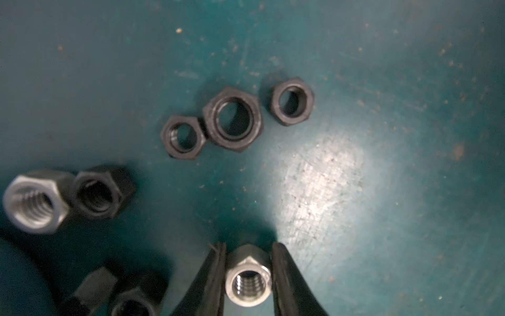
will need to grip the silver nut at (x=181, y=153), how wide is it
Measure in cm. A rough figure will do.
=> 2 cm
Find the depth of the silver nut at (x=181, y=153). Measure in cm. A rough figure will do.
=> 8 cm
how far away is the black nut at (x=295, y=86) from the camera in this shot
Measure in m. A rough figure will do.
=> 0.07 m
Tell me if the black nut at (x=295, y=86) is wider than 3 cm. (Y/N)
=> N
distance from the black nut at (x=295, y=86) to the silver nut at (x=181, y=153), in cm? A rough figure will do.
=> 5 cm
